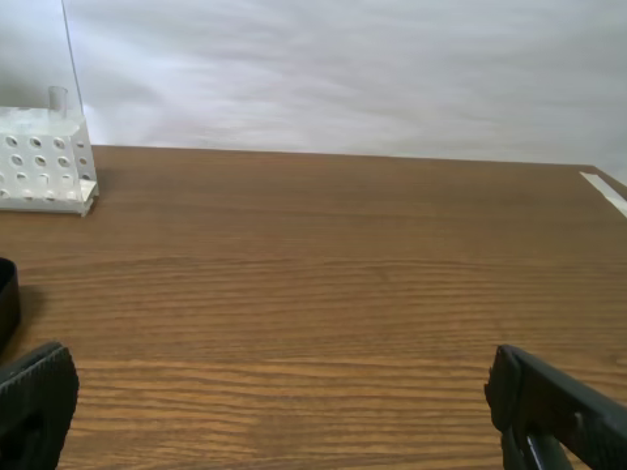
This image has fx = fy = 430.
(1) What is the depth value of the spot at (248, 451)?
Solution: 246 mm, roughly.
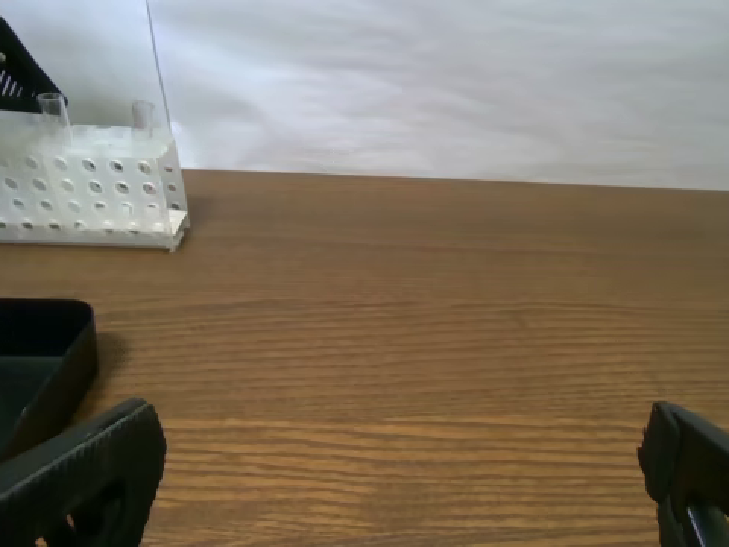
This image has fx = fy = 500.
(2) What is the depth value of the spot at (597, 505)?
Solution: 258 mm, roughly.
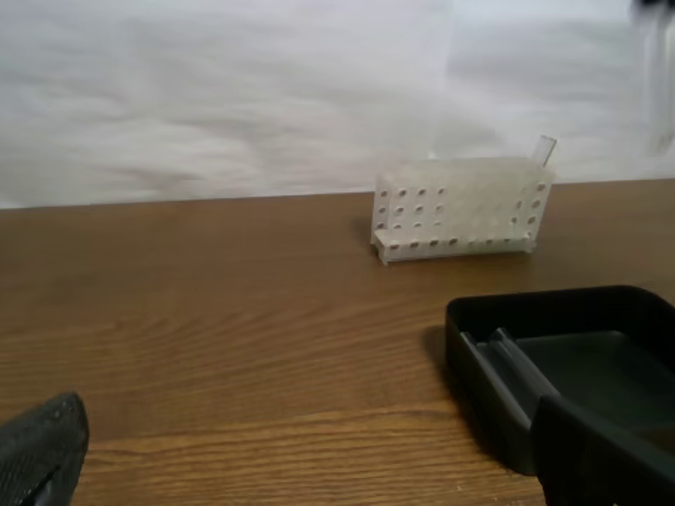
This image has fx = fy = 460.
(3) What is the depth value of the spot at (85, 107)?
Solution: 511 mm, roughly.
